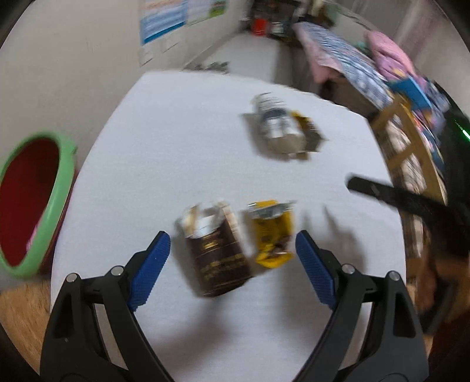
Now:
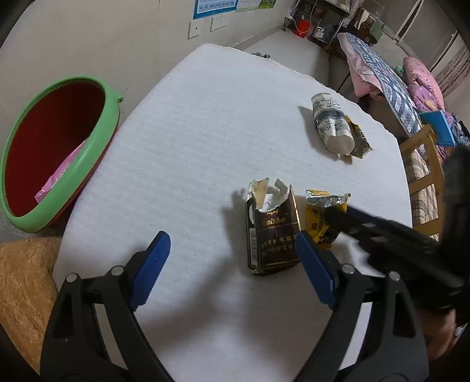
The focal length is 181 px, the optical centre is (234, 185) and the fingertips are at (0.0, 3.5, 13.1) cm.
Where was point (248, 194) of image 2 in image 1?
[185, 222]
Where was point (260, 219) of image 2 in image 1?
[197, 244]
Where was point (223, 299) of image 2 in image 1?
[185, 321]
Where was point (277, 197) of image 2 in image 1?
[216, 218]
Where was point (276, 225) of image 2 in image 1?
[216, 247]
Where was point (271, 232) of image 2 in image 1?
[212, 255]
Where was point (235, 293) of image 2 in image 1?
[194, 314]
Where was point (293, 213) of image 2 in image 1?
[232, 233]
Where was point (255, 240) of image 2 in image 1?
[198, 265]
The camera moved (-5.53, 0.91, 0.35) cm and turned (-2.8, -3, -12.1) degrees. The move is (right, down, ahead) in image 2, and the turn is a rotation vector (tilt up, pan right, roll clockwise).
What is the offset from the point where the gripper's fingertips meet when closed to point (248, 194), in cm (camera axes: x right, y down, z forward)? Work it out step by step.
Match in image 1: (185, 222)
Lens distortion: small
Corrected for the turn = (185, 222) rotated by (2.8, 3, 12.1) degrees = (190, 203)
Parallax in x = 190 − 248 = -58 px
Pixels from centre = 190 − 234 = -44 px
Depth = (focal length × move right − pixels from centre × move ahead) / parallax = (181 × (-5.53) − (-44) × 0.35) / (-58) = (-1000.93 − (-15.4)) / (-58) = -985.53 / (-58) = 17.0 cm
Right of the camera = (x − centre x) × depth / focal length = (248 − 234) × 17.0 / 181 = 1.3 cm
Down from the camera = (y − centre y) × depth / focal length = (194 − 185) × 17.0 / 181 = 0.8 cm
Offset = (right, down, depth) − fingertips = (1.3, 0.8, 17.0) − (0.0, 3.5, 13.1) = (1.3, -2.7, 3.9) cm
Between the fingers? no
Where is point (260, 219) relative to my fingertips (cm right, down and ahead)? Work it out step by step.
Match in image 1: (197, 244)
Lens distortion: small
Corrected for the turn = (197, 244) rotated by (2.8, 3, 12.1) degrees = (197, 226)
Parallax in x = 197 − 260 = -63 px
Pixels from centre = 197 − 234 = -37 px
Depth = (focal length × move right − pixels from centre × move ahead) / parallax = (181 × (-5.53) − (-37) × 0.35) / (-63) = (-1000.93 − (-12.95)) / (-63) = -987.98 / (-63) = 15.7 cm
Right of the camera ≈ 2.4 cm
Down from the camera ≈ 3.0 cm
Offset = (right, down, depth) − fingertips = (2.4, 3.0, 15.7) − (0.0, 3.5, 13.1) = (2.4, -0.5, 2.6) cm
Between the fingers? no
